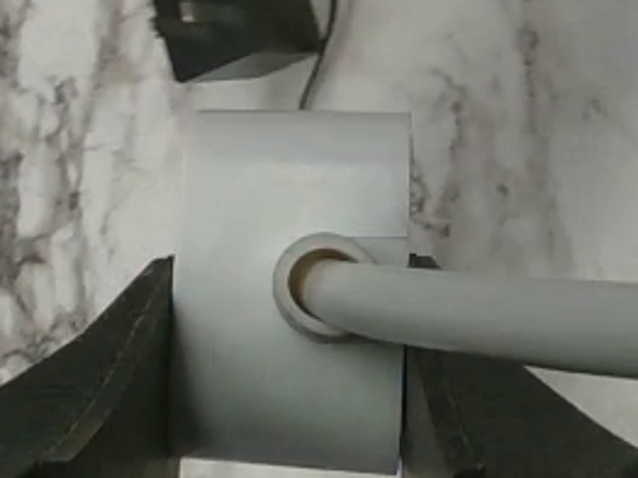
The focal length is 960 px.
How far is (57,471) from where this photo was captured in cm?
7.5

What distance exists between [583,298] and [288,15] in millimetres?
228

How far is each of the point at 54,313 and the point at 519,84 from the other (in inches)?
8.33

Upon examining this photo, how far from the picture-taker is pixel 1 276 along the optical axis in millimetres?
401

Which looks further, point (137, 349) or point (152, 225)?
point (152, 225)

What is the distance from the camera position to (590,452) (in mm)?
77

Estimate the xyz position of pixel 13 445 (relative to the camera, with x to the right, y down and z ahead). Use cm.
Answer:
(-2.5, 1.7, 8.0)

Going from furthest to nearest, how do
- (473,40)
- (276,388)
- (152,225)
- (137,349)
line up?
(152,225) > (473,40) > (276,388) > (137,349)

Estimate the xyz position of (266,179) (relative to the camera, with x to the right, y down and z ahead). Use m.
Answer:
(-0.007, -0.008, 0.127)

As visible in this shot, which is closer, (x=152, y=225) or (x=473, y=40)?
(x=473, y=40)

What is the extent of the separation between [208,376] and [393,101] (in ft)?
0.619

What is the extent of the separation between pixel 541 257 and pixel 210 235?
0.177 meters

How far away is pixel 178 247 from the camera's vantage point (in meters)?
0.128

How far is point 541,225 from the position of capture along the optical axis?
283mm

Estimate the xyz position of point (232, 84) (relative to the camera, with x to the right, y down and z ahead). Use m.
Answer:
(-0.030, -0.054, 0.330)

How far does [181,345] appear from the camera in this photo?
12.7 cm

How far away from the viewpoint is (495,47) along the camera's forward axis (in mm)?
282

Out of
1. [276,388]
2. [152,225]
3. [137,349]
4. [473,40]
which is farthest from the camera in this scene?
[152,225]

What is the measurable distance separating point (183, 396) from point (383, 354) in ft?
0.089

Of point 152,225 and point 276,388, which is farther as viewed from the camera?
point 152,225

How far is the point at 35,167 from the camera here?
0.383m

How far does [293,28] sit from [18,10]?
141 mm

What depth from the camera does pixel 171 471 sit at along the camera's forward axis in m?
0.128
